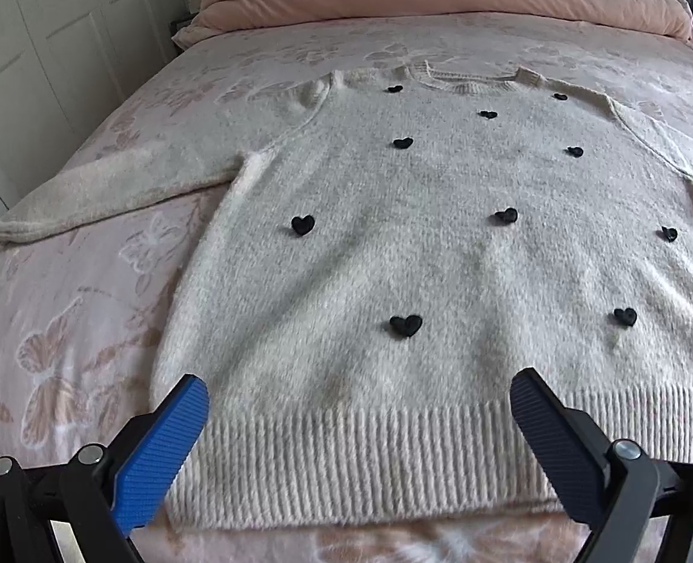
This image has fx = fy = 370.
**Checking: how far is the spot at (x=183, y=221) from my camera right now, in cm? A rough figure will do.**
It's about 33 cm away.

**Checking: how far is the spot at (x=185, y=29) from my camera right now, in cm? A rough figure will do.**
It's about 81 cm away.

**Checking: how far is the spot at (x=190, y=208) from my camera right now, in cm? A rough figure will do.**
It's about 34 cm away.

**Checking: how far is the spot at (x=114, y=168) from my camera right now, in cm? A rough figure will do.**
It's about 40 cm away.

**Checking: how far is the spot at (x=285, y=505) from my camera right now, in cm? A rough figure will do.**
It's about 17 cm away.

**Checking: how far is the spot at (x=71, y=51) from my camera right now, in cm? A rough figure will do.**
It's about 87 cm away.

